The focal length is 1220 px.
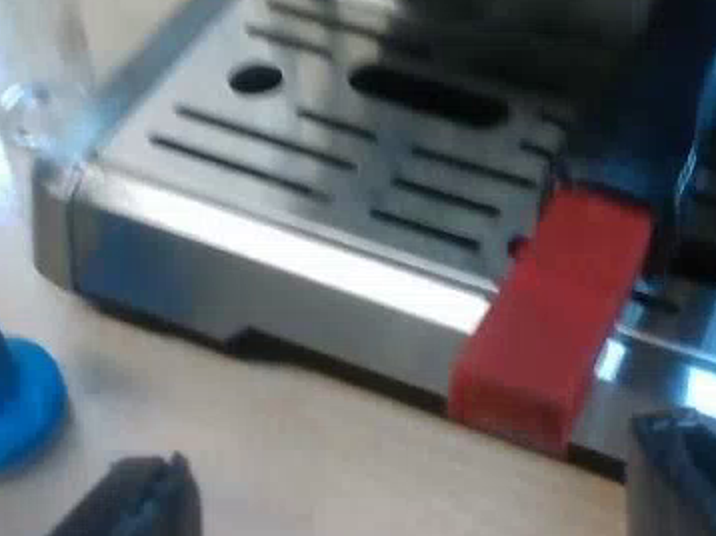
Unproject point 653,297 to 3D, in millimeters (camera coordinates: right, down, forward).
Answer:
(84, 8, 345)

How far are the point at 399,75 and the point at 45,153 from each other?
120 mm

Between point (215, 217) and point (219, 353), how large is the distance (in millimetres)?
57

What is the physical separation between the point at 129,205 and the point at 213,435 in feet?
0.253

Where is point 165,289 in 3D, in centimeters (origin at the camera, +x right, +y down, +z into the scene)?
(-6.1, 0.7, 39.0)

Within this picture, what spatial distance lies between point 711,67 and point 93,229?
8.41 inches

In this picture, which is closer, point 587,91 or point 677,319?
point 677,319

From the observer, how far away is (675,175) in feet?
0.739

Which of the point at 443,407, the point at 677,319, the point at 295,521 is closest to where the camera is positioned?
the point at 677,319

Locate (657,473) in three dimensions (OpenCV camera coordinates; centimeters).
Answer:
(2.7, 1.9, 11.1)

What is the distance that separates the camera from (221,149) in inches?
15.44

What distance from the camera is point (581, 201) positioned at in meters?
0.226

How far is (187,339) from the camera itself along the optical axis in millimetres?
415

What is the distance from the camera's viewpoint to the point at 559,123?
39.7cm

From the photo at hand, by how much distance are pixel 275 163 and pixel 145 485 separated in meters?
0.282

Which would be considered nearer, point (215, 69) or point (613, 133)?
point (613, 133)

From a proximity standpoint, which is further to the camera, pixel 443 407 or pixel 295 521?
pixel 443 407

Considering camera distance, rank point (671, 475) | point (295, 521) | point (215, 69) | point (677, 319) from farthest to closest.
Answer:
point (215, 69) > point (295, 521) > point (677, 319) > point (671, 475)

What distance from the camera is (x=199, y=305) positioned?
0.387 meters

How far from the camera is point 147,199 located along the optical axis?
0.382 m

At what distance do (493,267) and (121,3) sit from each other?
0.875 feet

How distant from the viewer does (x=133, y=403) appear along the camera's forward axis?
398 millimetres

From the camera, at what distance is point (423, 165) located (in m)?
0.385
